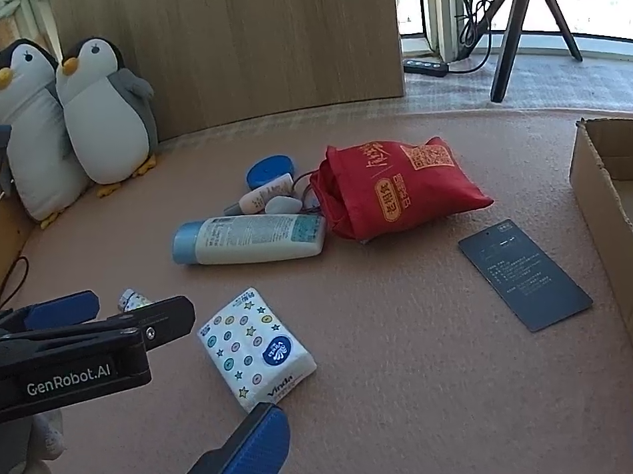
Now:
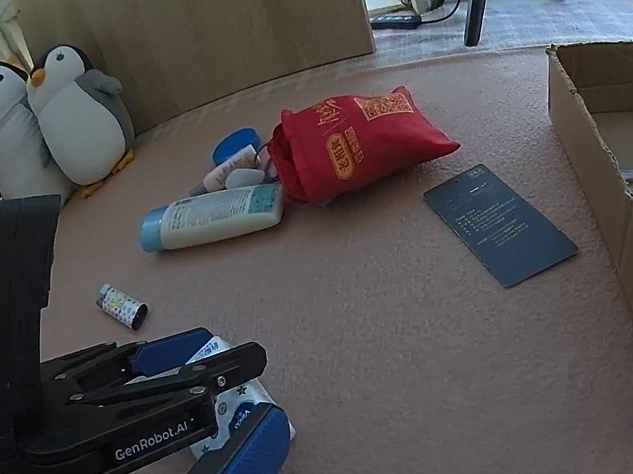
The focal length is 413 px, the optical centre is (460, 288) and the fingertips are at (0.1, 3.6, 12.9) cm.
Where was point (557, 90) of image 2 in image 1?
[583, 160]
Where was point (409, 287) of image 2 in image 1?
[447, 326]
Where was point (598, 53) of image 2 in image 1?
[619, 128]
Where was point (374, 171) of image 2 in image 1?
[417, 217]
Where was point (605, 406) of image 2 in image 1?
[615, 435]
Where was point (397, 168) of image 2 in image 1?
[435, 215]
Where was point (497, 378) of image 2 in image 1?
[525, 409]
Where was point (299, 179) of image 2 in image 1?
[349, 216]
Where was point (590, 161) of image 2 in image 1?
[609, 226]
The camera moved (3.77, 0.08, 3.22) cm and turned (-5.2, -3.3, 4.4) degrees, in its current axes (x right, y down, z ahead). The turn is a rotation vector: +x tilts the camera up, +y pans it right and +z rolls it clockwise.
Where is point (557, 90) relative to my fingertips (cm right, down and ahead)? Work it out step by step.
In image 1: (583, 160)
Lens distortion: large, but it has little effect on this depth
Without the rotation = (583, 160) rotated by (5.2, 3.3, -4.4) degrees = (602, 104)
Parallax in x = 602 - 557 = 45 px
Pixels from centre = 602 - 460 = 142 px
Depth = (focal length * move right - pixels from centre * move ahead) / parallax = (413 * 3.77 - 142 * 3.22) / 45 = (1557.01 - 457.24) / 45 = 1099.77 / 45 = 24.4 cm
Right of the camera: about 6.4 cm
Down from the camera: about -13.1 cm
From the fingertips = (right, down, depth) - fingertips = (6.4, -13.1, 24.4) - (0.1, 3.6, 12.9) = (6.3, -16.7, 11.5) cm
Would the fingertips close on that exact spot? no
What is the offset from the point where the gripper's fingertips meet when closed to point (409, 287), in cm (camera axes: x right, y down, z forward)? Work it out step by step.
In image 1: (447, 326)
Lens distortion: small
Without the rotation = (447, 326) rotated by (5.2, 3.3, -4.4) degrees = (472, 288)
Parallax in x = 472 - 409 = 63 px
Pixels from centre = 472 - 460 = 12 px
Depth = (focal length * move right - pixels from centre * move ahead) / parallax = (413 * 3.77 - 12 * 3.22) / 63 = (1557.01 - 38.64) / 63 = 1518.37 / 63 = 24.1 cm
Right of the camera = (x - centre x) * depth / focal length = (409 - 460) * 24.1 / 413 = -3.0 cm
Down from the camera = (y - centre y) * depth / focal length = (287 - 288) * 24.1 / 413 = -0.1 cm
From the fingertips = (right, down, depth) - fingertips = (-3.0, -0.1, 24.1) - (0.1, 3.6, 12.9) = (-3.1, -3.7, 11.2) cm
Would the fingertips close on that exact spot? no
